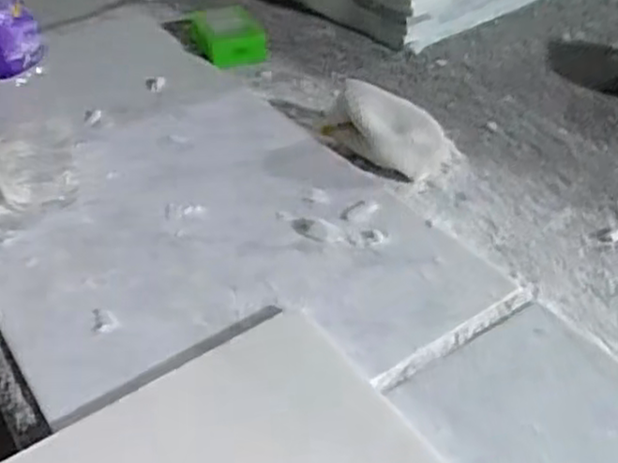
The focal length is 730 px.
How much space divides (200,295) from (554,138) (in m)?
0.331

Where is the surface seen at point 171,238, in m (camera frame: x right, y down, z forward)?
(-0.104, 0.005, 0.549)

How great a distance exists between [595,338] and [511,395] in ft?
0.245

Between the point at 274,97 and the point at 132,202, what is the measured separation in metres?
0.188

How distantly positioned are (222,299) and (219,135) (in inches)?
8.03

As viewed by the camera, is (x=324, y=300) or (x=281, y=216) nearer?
(x=324, y=300)

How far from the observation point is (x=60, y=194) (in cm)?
58.3

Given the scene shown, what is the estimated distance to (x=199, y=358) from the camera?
0.451m

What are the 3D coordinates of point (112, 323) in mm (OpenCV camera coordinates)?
(-133, 62, 488)

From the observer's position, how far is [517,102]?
0.671 metres

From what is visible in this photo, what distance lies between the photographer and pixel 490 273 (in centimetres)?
50.9

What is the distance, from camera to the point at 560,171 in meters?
0.587

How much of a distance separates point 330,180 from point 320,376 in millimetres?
200

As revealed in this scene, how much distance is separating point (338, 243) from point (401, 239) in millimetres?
46

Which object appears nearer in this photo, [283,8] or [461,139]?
[461,139]

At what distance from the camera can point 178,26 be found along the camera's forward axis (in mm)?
850

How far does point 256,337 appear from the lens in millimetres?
464

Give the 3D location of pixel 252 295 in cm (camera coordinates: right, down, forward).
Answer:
(-3.9, 4.4, 49.8)

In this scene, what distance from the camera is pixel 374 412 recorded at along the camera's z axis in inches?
16.69

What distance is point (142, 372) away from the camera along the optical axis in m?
0.455

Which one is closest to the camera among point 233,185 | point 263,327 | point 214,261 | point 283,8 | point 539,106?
point 263,327

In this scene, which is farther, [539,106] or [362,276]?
[539,106]

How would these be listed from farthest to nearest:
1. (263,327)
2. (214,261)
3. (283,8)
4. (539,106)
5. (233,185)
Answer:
(283,8) > (539,106) > (233,185) > (214,261) > (263,327)
